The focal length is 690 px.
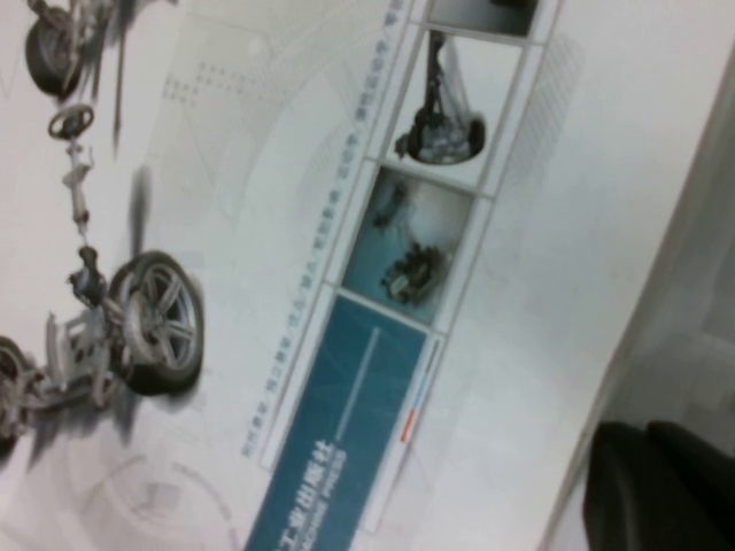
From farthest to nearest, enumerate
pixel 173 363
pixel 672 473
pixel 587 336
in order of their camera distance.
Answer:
pixel 173 363
pixel 587 336
pixel 672 473

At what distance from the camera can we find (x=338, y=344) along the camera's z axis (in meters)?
0.142

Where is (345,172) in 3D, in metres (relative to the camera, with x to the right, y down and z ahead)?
(-0.004, -0.025, 0.145)

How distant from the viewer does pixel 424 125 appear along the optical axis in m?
0.136

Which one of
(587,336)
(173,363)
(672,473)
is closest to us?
(672,473)

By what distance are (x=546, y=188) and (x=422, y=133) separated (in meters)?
0.028

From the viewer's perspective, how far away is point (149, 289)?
16.2cm

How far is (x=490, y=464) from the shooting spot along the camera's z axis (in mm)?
126

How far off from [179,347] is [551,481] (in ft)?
0.284

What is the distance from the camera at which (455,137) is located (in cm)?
13.3

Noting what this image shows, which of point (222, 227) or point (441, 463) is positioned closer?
point (441, 463)

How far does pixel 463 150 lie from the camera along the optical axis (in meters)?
0.132

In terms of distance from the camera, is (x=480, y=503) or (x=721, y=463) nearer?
(x=721, y=463)

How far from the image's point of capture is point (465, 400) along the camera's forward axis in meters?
0.129

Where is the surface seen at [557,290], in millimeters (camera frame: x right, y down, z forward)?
(34, 0, 122)

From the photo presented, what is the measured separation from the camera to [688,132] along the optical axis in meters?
0.114

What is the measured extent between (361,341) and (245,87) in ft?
0.216

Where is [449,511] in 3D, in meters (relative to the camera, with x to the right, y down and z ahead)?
(0.016, 0.041, 0.129)

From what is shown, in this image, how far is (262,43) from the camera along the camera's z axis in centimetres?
15.9

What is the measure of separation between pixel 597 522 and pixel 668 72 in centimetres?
7.4

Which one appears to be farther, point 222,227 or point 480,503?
point 222,227

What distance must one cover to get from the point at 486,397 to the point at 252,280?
59 mm
